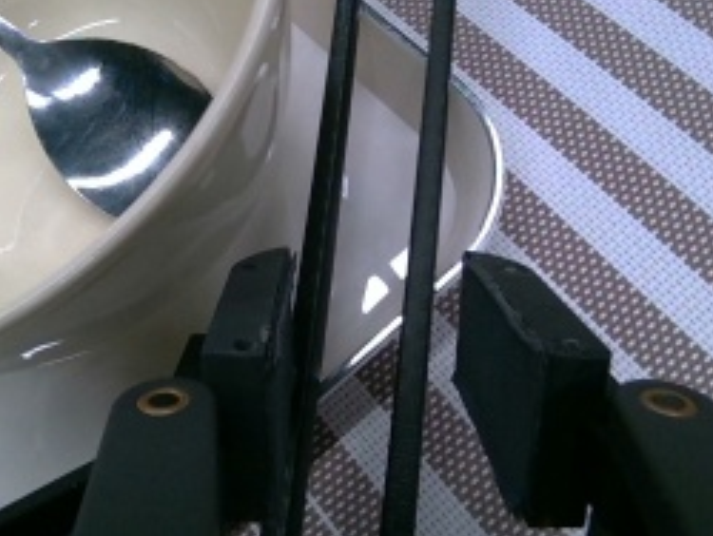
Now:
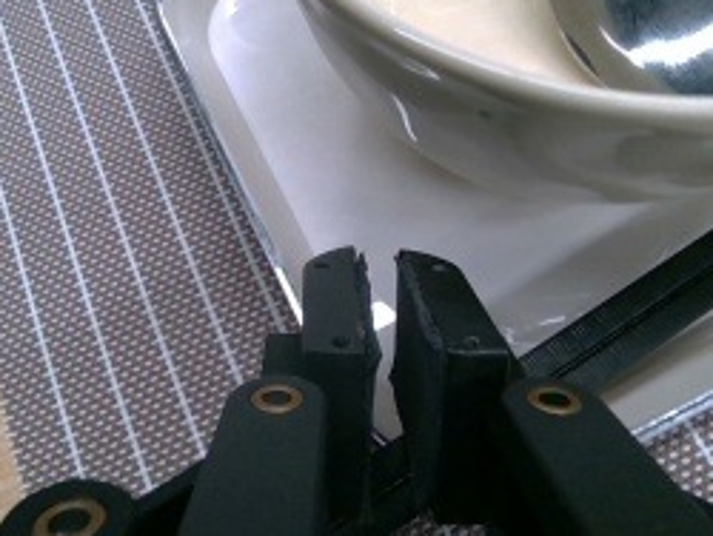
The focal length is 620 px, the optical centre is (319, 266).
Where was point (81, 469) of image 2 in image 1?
out of view
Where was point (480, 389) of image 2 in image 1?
on the gripper
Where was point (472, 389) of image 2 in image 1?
on the gripper
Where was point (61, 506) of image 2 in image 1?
on the gripper
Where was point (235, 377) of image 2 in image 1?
out of view
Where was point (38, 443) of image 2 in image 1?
out of view
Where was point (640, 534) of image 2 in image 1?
on the gripper
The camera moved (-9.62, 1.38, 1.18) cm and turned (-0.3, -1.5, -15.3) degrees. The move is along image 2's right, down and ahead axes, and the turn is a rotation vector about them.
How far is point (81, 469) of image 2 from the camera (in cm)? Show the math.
Match in image 1: out of view, so can't triangulate
Estimated depth ≈ 12.9 cm
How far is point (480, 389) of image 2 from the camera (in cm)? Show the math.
Match in image 1: it moves with the camera, so can't triangulate
Estimated depth ≈ 7.5 cm
